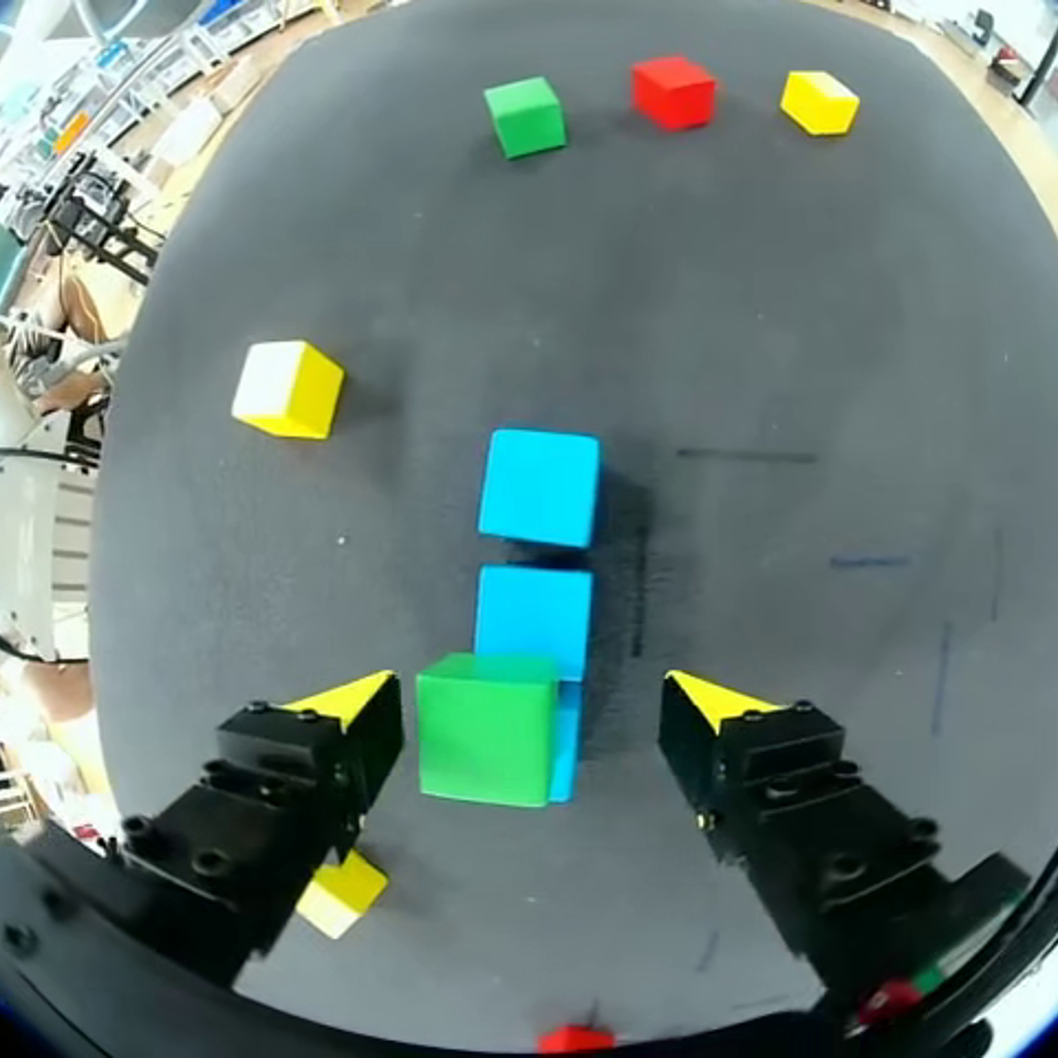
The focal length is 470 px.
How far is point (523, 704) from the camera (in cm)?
9.1
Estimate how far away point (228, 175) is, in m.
0.220
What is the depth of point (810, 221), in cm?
15.4
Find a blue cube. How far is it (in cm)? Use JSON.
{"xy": [541, 474], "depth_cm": 12.7}
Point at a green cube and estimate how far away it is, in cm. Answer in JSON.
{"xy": [486, 706], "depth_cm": 9.2}
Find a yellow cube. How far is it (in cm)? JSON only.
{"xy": [292, 384], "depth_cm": 14.4}
